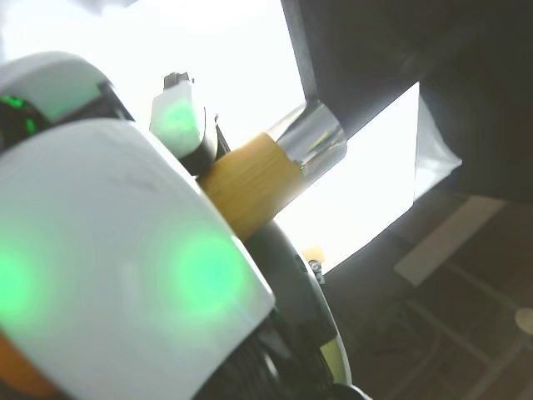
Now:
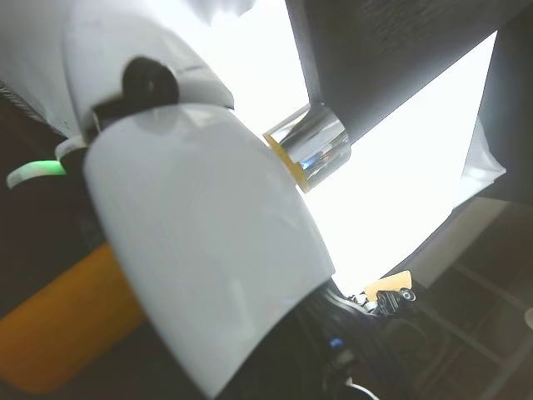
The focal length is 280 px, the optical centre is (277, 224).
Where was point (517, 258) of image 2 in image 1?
[511, 259]
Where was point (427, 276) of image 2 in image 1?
[416, 273]
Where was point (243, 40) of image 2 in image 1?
[131, 30]
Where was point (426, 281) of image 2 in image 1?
[415, 278]
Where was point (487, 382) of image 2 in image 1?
[475, 382]
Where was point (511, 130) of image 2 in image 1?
[458, 121]
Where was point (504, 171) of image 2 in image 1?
[460, 162]
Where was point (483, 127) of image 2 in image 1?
[433, 120]
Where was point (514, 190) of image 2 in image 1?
[476, 183]
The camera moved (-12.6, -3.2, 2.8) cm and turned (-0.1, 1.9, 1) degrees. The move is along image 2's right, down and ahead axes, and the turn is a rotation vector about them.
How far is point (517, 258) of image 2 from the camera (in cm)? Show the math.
In image 1: (511, 259)
Lens distortion: too large to triangulate
Depth by eye ≈ 186.6 cm
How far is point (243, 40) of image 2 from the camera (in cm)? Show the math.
In image 1: (131, 30)
Lens distortion: too large to triangulate
Depth by eye ≈ 22.9 cm
